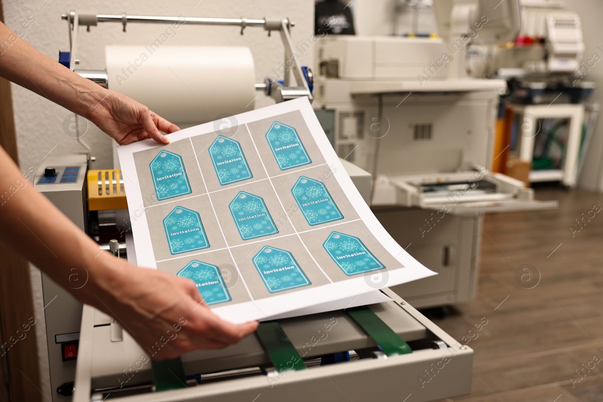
Comparing the metal rod near (x=181, y=20) and the paper output tray near (x=458, y=192), the more distant object is the paper output tray.
At full length, the paper output tray near (x=458, y=192) measures close to 0.58 m.
The yellow plastic part near (x=105, y=190) and the metal rod near (x=181, y=20) sit about 0.44 m from each other.
The longest measurement of the white paper roll is around 0.31 m.
